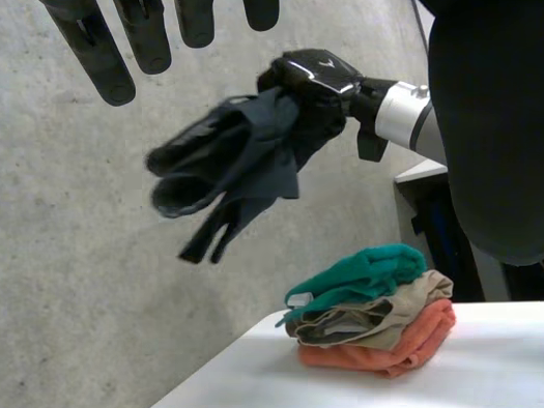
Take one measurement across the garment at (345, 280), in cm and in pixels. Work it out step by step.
Real size ≈ 23.5 cm
Edge pixels: (285, 299), (424, 257)
Size in the image = sqrt((424 - 285)^2 + (299 - 257)^2) = 145 px
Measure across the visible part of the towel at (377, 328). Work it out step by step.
Real size ≈ 6.7 cm
Edge pixels: (368, 302), (384, 349)
Size in the image = sqrt((384 - 368)^2 + (349 - 302)^2) = 50 px
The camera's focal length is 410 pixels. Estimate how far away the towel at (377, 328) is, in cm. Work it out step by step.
Depth = focal length * real size / size in the image = 410 * 6.7 / 50 = 54.9 cm
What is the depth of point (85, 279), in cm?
67.9
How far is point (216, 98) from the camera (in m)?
1.009
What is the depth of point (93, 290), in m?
0.686
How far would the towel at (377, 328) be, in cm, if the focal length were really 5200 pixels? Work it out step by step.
Depth = focal length * real size / size in the image = 5200 * 6.7 / 50 = 696.8 cm
